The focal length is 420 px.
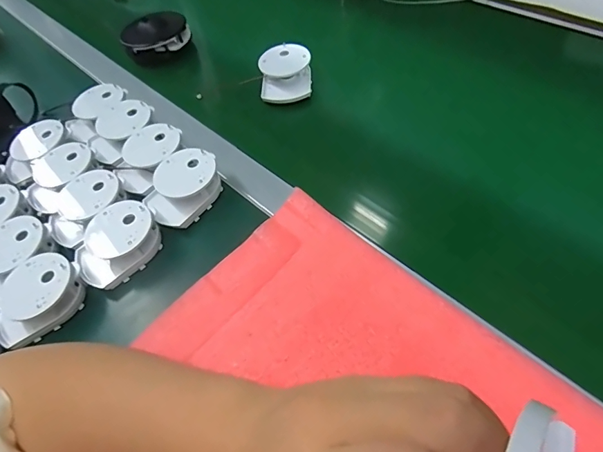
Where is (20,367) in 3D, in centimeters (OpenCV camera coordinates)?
(-17.8, 8.9, 26.4)

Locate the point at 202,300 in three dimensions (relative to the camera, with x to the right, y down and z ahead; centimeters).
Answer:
(-8.3, 6.2, 35.1)

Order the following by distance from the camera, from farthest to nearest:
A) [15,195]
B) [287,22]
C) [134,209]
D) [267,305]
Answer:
1. [287,22]
2. [15,195]
3. [134,209]
4. [267,305]

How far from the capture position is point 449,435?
0.379 ft

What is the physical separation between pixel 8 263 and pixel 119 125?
18.4 cm

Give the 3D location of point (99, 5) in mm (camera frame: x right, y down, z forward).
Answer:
(-562, -616, 1167)

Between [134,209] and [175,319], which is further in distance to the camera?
[134,209]

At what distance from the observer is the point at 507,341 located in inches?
11.70

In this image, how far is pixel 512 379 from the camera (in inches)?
10.97

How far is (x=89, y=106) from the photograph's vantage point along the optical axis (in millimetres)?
516

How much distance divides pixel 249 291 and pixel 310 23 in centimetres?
85.1

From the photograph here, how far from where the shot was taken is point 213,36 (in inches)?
46.77

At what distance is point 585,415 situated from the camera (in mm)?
259

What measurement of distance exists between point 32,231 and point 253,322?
237 millimetres

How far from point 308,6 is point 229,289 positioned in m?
0.843

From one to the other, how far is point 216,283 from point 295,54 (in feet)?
1.032

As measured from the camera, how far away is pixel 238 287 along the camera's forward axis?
0.351m

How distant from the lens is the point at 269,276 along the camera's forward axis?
353 mm

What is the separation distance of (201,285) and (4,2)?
939mm

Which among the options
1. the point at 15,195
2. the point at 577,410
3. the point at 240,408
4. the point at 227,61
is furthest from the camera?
the point at 227,61

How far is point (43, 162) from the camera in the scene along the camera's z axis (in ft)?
1.522

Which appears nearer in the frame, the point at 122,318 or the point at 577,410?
the point at 577,410

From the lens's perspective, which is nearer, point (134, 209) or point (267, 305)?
point (267, 305)
